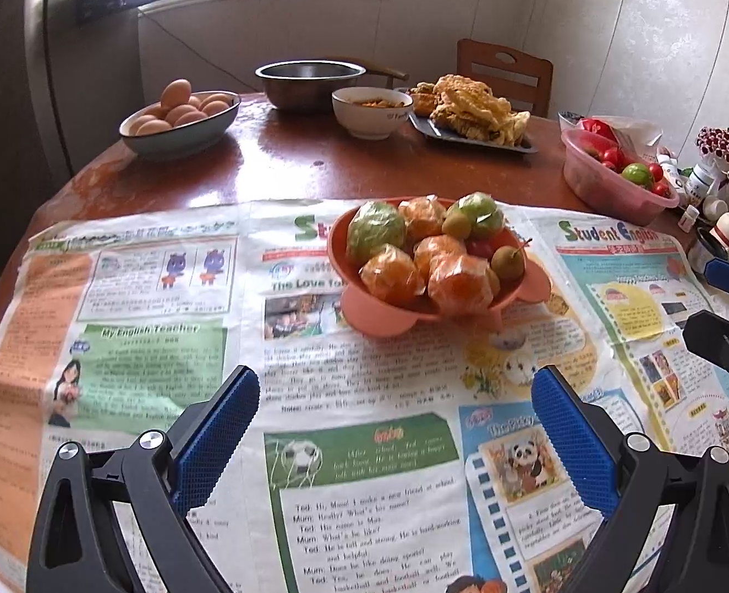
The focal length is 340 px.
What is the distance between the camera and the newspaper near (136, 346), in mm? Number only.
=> 194
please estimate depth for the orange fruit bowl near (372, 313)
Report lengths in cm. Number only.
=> 20.1
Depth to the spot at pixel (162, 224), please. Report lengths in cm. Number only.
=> 26.9
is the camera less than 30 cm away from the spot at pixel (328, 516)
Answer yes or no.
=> Yes.
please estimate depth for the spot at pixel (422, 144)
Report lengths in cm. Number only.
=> 44.3
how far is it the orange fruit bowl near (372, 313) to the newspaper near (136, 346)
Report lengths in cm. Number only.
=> 16.5
